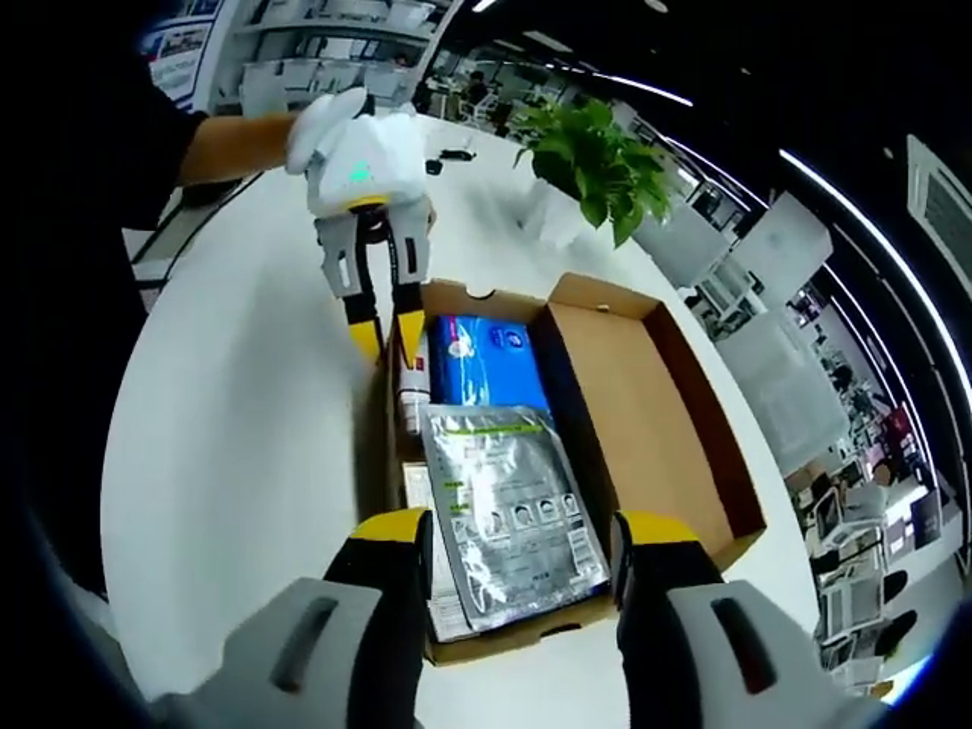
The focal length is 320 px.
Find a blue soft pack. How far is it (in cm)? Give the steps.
Position in the image: (483, 356)
Edge pixels: (435, 359), (535, 364)
Size in pixels = sqrt((535 - 435)^2 + (364 - 359)^2) = 100 px
Physical size: about 10.0 cm
Distance from the camera = focal length * physical size / size in pixels = 320 * 10.0 / 100 = 32.0 cm
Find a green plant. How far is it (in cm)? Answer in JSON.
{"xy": [582, 151], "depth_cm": 47.3}
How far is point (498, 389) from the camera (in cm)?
28.3
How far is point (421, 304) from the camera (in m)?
0.24
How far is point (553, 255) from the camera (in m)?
0.64
